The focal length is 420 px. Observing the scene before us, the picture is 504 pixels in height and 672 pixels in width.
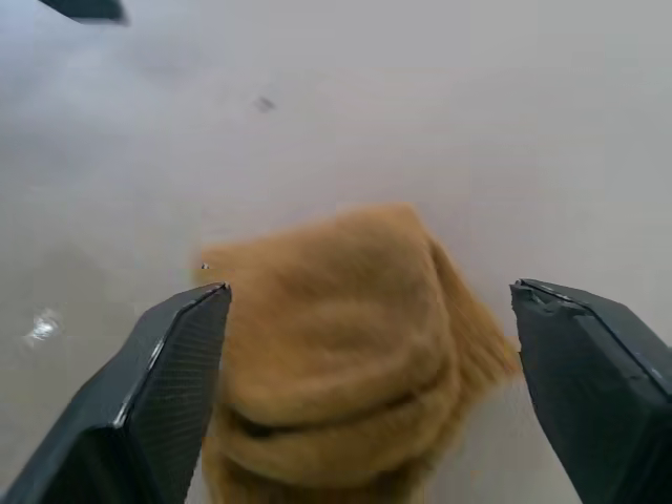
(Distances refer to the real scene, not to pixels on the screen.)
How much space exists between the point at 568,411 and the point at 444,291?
0.160 ft

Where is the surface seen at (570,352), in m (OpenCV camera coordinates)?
(0.044, 0.018, 0.074)

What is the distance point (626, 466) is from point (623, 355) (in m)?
0.016

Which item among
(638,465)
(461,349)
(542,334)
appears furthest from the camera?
(461,349)

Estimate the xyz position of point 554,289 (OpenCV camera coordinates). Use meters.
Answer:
(0.047, 0.008, 0.085)

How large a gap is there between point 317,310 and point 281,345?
0.015 metres

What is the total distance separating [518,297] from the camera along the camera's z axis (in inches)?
3.75

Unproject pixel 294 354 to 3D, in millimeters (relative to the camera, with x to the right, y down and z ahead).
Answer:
(-9, 27, 108)

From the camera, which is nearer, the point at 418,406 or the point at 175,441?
the point at 175,441

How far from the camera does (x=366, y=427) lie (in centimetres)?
9.7

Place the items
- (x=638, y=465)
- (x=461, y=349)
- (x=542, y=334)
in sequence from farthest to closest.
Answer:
(x=461, y=349), (x=542, y=334), (x=638, y=465)

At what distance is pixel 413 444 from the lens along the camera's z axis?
0.315 feet

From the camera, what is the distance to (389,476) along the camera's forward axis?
0.096m

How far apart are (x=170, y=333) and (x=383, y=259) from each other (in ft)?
0.220

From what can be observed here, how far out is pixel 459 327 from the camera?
0.376ft

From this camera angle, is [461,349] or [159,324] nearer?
[159,324]

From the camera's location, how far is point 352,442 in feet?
0.313

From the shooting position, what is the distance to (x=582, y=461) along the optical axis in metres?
0.070

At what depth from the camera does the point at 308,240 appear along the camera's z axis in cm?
13.1

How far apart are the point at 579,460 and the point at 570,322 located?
24 mm

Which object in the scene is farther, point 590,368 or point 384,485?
point 384,485

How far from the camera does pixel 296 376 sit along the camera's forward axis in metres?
0.103
